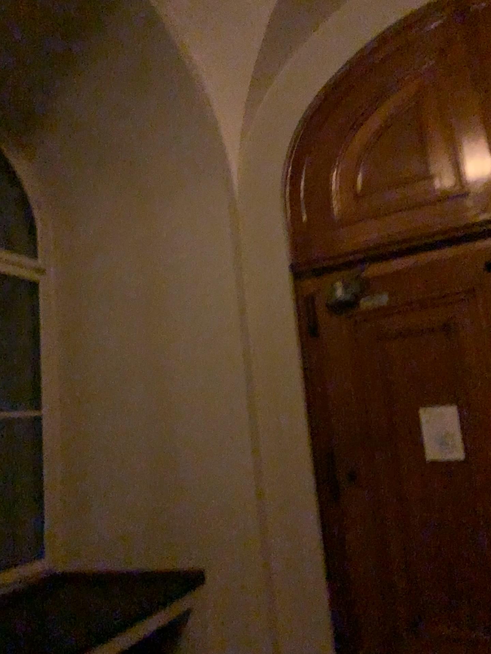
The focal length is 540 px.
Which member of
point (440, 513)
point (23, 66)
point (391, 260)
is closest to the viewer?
point (440, 513)

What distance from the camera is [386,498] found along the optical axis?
10.6 feet

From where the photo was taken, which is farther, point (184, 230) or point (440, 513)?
point (184, 230)

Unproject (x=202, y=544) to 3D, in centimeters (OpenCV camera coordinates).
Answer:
(-27, 144, 347)

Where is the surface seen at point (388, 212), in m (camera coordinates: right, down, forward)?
(0.93, -0.70, 3.51)

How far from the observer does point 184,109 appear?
3771mm

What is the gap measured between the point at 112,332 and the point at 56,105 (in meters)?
1.64

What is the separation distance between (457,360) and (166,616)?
2120 millimetres

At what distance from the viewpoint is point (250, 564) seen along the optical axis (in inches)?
132

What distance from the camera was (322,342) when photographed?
3596mm

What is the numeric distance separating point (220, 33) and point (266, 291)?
68.9 inches

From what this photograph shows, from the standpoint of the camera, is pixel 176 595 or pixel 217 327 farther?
pixel 217 327

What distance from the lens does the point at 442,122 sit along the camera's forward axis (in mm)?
3418

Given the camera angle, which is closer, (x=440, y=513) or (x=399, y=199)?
(x=440, y=513)

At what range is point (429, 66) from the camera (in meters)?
3.49

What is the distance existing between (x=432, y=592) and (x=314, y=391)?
1328 millimetres

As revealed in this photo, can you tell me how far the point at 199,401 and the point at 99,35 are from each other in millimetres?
2442

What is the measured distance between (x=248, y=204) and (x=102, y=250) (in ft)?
3.73

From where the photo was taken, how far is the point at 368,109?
366 centimetres

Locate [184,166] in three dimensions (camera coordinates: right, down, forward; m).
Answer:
(-0.43, -1.10, 3.87)

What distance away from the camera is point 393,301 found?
3.31 m

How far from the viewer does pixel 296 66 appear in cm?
385

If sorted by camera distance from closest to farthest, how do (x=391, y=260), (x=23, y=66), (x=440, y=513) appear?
(x=440, y=513) → (x=391, y=260) → (x=23, y=66)
